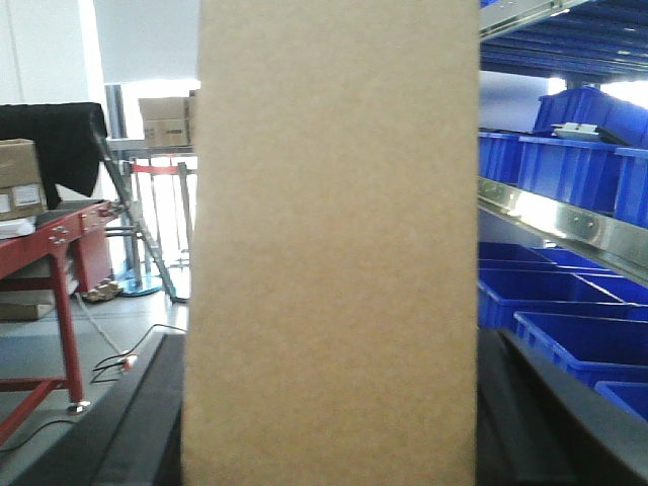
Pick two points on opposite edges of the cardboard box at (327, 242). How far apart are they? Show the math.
Actual span ≈ 4.5 cm
Endpoints: (194, 242), (476, 244)
Span in pixels = sqrt((476 - 194)^2 + (244 - 242)^2) = 282 px
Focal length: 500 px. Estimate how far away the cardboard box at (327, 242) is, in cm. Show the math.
Distance from the camera = focal length * actual span / span in pixels = 500 * 4.5 / 282 = 8.0 cm
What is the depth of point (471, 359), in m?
0.080
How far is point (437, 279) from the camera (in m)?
0.080
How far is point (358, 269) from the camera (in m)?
0.079
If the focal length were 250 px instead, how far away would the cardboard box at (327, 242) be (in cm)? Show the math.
Distance from the camera = focal length * actual span / span in pixels = 250 * 4.5 / 282 = 4.0 cm
